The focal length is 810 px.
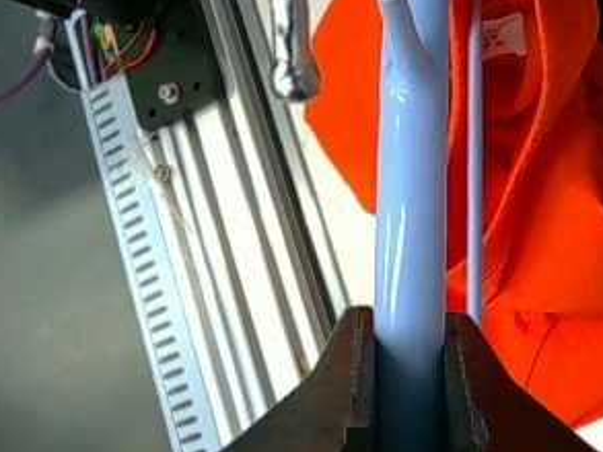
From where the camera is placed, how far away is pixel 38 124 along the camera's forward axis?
642 millimetres

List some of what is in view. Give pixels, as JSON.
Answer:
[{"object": "blue hanger", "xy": [412, 91]}]

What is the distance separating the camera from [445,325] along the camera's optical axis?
0.414 ft

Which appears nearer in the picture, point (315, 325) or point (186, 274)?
point (315, 325)

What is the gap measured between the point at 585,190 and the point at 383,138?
21.4 centimetres

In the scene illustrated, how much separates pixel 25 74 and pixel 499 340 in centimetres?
43.4

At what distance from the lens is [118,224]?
59.1 centimetres

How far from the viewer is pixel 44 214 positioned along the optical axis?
63.2cm

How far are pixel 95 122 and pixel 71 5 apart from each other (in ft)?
0.38

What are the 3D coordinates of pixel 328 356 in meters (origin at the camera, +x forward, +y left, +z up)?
(0.118, -0.004, -0.019)

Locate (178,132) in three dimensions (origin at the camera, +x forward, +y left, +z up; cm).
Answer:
(56.8, 8.2, 6.4)

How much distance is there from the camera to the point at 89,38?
0.62 metres

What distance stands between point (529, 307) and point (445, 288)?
9.50 inches

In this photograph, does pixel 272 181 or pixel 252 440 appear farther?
pixel 272 181

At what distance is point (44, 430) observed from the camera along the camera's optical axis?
2.024 feet

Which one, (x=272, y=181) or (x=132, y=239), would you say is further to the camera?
(x=132, y=239)

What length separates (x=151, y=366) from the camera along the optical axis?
566 mm

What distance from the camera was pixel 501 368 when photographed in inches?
4.26
